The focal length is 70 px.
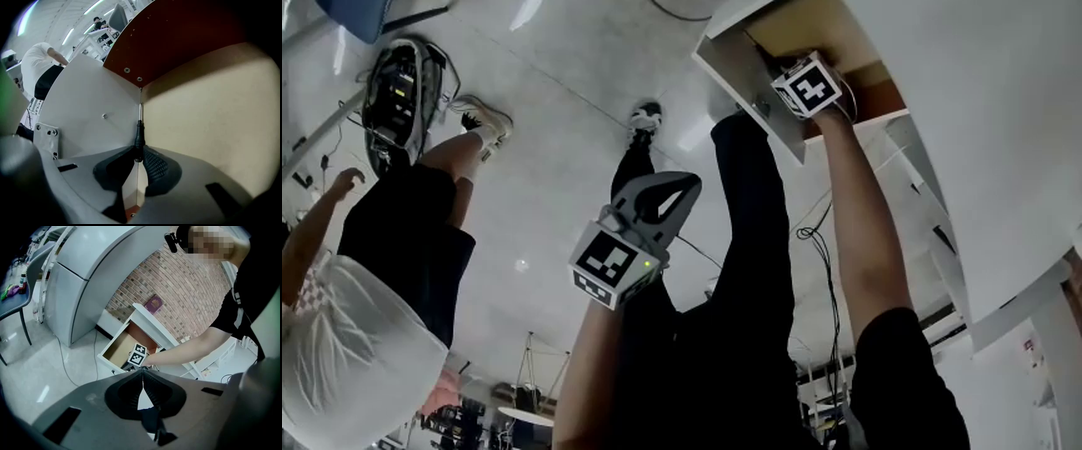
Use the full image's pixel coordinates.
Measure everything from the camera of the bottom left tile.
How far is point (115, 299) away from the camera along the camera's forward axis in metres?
0.784

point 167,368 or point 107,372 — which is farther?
point 167,368

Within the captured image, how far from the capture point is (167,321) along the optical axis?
91.4 centimetres

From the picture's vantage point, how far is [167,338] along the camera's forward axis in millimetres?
370

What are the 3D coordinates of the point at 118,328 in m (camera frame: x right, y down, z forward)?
(-0.350, -0.134, 0.950)

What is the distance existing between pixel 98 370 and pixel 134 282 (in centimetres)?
110.1

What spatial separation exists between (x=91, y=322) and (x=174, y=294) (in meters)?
1.117

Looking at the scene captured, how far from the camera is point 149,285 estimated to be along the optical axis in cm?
69.5

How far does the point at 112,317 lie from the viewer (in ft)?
2.877

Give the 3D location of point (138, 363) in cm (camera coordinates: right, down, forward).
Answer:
(-1.7, 11.8, 29.2)

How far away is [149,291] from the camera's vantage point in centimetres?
73.0

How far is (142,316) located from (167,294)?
0.664 meters

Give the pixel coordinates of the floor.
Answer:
(39,370)

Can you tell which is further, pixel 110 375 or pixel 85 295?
pixel 110 375

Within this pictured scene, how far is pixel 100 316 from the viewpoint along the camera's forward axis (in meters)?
0.837

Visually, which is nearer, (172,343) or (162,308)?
(172,343)

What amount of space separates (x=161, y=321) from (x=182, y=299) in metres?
0.433

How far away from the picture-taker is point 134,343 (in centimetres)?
51.1
